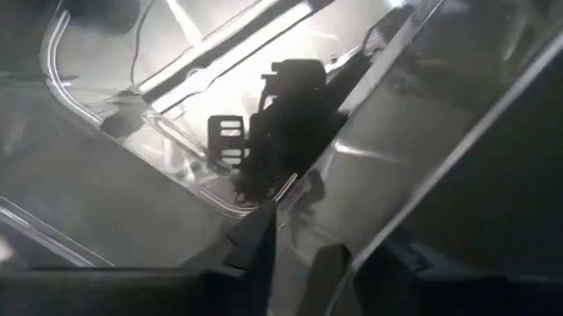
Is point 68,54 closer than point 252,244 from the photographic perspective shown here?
No

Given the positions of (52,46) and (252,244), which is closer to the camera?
(252,244)

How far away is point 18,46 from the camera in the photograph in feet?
0.46

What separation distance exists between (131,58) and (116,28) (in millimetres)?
16

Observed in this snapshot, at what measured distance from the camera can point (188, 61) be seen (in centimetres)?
14.2

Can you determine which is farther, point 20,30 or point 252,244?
point 20,30

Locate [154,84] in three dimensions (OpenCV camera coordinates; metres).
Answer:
(-0.068, -0.040, 0.145)

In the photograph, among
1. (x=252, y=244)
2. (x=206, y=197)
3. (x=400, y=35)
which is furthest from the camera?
(x=206, y=197)

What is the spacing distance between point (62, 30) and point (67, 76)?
23mm

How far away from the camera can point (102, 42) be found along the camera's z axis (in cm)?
14.1

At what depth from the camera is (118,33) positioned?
0.14m

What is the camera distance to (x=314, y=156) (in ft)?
0.49

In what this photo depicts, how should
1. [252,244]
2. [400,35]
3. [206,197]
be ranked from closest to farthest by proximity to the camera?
[252,244] → [400,35] → [206,197]

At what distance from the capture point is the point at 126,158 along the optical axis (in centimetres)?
15.5

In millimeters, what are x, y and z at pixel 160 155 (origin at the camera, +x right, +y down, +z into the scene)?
(-68, -2, 154)

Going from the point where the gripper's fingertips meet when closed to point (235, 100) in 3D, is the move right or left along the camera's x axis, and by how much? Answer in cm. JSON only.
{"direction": "left", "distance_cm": 3.6}

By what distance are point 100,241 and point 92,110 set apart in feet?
0.25

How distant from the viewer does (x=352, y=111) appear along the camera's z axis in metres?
0.14

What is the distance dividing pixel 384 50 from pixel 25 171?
20.6 cm

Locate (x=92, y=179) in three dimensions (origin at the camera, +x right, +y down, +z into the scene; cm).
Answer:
(-10.8, 1.1, 15.7)

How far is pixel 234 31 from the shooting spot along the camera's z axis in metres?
0.14

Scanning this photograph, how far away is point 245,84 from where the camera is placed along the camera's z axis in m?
0.14

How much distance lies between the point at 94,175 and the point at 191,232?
63 mm

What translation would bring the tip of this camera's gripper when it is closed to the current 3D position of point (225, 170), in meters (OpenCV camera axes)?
(-0.042, -0.012, 0.045)

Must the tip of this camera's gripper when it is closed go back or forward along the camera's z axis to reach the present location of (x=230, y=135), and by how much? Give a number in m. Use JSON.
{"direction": "forward", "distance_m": 0.041}

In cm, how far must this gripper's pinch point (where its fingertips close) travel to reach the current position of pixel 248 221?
3.5

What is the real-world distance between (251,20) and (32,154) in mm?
141
